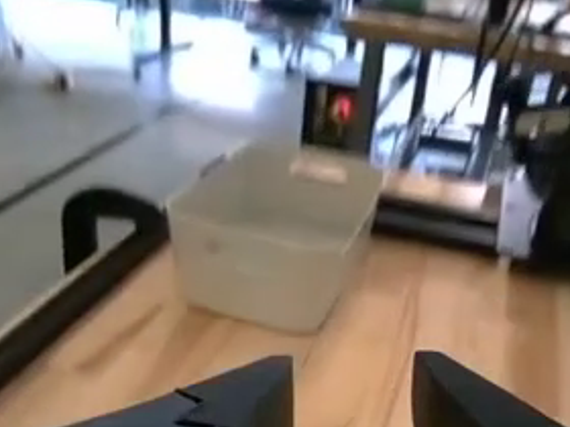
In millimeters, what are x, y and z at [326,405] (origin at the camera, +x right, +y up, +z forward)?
(28, -131, 440)

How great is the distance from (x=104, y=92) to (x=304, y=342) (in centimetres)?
342.0

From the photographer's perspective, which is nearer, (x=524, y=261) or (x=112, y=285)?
(x=112, y=285)

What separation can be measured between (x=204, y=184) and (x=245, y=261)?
4.13 inches

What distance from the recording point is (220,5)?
4361 mm

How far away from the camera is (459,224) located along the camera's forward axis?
2.217ft

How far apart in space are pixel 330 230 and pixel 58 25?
4.46 meters

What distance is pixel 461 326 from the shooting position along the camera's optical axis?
0.54 m

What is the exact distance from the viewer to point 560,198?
23.96 inches

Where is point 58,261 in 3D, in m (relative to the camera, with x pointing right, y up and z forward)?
(-0.733, -0.157, 2.127)

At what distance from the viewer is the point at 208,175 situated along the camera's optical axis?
0.58m

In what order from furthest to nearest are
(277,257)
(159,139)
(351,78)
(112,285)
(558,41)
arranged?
(159,139) → (351,78) → (558,41) → (112,285) → (277,257)

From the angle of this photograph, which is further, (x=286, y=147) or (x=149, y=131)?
(x=149, y=131)

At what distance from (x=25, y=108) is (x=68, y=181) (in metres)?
0.94

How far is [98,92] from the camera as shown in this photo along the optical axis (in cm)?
367.8

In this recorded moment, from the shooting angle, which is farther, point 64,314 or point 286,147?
point 286,147

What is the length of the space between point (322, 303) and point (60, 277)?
5.589 feet

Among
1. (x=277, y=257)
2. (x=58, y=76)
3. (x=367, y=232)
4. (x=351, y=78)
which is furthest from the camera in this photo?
(x=58, y=76)

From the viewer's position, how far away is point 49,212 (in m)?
2.41

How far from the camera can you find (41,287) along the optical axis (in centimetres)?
197.8

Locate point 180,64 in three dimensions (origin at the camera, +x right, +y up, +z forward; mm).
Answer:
(-662, 936, 4260)

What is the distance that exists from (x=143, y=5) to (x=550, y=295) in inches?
171.22

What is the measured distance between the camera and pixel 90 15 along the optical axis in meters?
4.65
